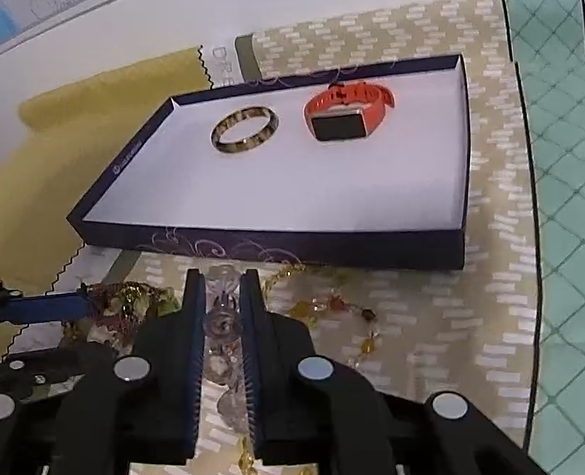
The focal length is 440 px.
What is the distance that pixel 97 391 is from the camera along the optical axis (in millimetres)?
72

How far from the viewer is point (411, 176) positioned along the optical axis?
0.286 meters

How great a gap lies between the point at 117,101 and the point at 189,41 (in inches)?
5.78

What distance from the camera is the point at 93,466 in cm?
5.6

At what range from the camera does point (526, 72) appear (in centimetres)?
30.9

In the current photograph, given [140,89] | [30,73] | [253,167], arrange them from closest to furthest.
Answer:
[253,167]
[140,89]
[30,73]

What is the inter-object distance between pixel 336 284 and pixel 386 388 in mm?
73

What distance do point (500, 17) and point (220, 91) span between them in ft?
0.948

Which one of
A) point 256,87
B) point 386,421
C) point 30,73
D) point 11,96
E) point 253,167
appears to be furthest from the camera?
point 11,96

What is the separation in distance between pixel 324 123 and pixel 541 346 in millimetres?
223

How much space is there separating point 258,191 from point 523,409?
0.235 m

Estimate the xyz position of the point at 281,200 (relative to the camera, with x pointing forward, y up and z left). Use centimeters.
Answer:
(31.4, 2.6, 0.8)

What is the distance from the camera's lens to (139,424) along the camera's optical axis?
0.071 meters

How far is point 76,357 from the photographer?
20.3cm

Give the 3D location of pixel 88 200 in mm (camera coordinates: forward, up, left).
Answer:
(349, 29, 174)

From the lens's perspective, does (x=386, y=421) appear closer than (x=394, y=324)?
Yes

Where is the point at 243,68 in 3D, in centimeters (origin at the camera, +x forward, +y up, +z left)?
(47.2, 19.1, 5.3)

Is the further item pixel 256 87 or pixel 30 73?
pixel 30 73

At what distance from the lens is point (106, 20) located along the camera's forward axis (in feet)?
1.645

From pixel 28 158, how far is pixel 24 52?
20.5 centimetres

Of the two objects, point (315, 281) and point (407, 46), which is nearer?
point (315, 281)

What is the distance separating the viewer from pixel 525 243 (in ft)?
0.731

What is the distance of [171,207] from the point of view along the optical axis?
0.350m
